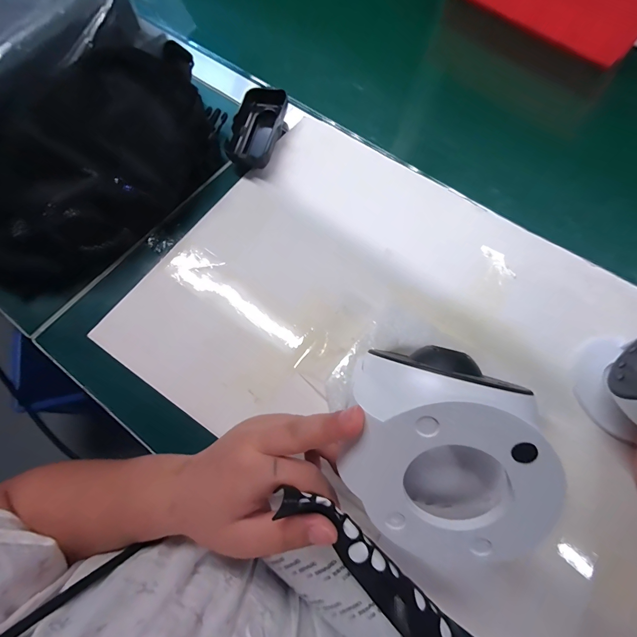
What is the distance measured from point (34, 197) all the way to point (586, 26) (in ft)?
2.285

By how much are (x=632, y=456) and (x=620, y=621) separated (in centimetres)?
11.8

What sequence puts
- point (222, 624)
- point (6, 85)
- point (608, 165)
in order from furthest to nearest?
point (608, 165) → point (6, 85) → point (222, 624)

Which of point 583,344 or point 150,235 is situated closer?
point 583,344

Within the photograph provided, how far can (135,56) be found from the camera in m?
0.353

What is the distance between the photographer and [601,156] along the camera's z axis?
428 mm

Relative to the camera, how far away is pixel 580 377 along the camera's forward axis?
0.959 ft

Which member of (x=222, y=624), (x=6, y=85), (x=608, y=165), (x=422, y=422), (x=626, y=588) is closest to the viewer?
(x=422, y=422)

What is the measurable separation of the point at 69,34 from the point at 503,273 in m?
0.485

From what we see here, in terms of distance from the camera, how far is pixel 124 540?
0.232 meters

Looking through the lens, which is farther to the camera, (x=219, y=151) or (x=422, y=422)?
(x=219, y=151)

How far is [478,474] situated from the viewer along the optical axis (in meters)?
0.170

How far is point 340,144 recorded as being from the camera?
377mm

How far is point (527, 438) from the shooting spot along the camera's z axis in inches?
5.61

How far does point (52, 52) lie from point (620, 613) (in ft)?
2.195

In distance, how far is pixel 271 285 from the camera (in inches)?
12.75

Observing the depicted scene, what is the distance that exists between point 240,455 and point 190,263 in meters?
0.216

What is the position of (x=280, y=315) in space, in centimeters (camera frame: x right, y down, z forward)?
(-3.7, -0.3, 31.2)

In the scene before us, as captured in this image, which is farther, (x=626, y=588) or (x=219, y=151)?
(x=219, y=151)

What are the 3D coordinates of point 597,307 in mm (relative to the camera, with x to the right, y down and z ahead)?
(270, -11, 312)

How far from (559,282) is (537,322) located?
5.2 centimetres

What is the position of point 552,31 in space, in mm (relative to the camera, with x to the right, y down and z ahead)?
(329, -403, 455)

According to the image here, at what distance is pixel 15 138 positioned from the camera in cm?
30.8
